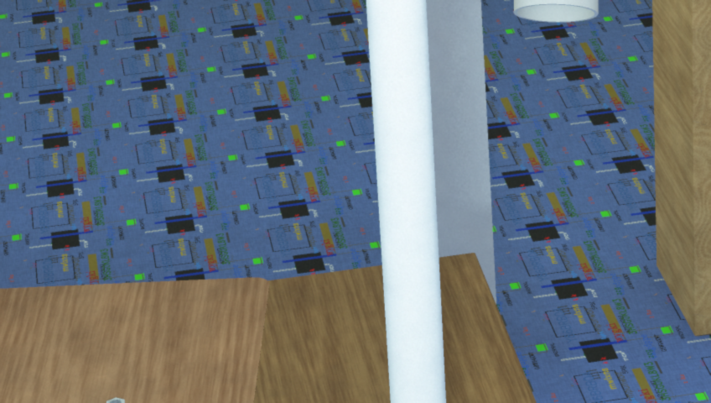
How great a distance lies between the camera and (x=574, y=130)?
431.3cm

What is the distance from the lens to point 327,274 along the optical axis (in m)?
2.397

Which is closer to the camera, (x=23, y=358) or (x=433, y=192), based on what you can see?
(x=433, y=192)

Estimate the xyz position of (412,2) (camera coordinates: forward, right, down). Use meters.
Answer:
(1.608, 0.037, -0.129)

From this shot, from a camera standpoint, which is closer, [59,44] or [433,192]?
[433,192]

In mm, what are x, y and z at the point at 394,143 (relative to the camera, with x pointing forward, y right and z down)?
(1648, 26, -39)

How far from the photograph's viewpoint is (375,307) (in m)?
2.333

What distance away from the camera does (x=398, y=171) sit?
165.7cm

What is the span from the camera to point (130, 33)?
190.23 inches

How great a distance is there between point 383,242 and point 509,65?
290.6 centimetres

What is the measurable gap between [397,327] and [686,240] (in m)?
1.985

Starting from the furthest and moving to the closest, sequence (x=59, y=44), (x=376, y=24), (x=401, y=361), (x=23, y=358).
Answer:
1. (x=59, y=44)
2. (x=23, y=358)
3. (x=401, y=361)
4. (x=376, y=24)

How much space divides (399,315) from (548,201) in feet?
7.878

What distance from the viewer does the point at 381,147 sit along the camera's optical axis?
5.433ft

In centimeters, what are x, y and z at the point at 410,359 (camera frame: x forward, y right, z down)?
(171.8, 3.8, 11.0)

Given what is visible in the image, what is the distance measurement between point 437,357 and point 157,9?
3.272 m

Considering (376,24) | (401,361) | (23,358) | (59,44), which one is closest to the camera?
(376,24)

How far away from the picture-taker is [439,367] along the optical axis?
1.730 m

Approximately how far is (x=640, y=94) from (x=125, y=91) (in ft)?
3.134

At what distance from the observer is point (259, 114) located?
4.462 metres

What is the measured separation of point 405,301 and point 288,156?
8.570 ft

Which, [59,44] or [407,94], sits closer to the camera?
[407,94]

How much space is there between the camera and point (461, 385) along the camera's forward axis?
7.216 feet
